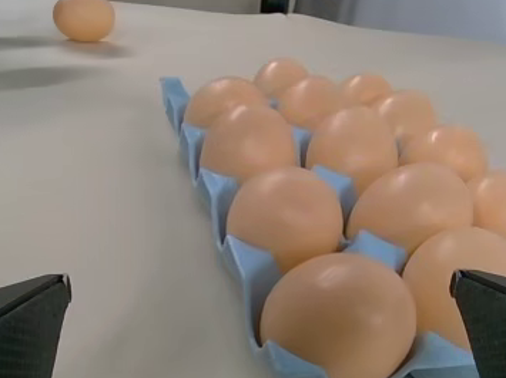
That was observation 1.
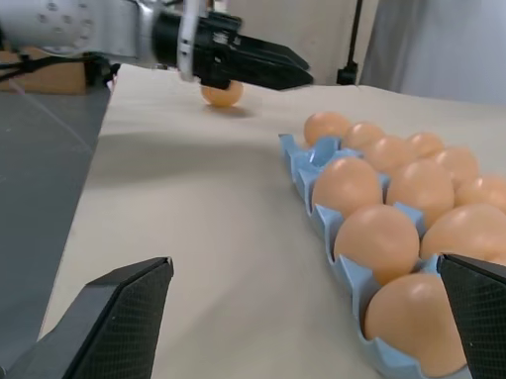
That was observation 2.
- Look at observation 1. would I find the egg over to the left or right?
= right
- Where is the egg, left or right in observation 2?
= right
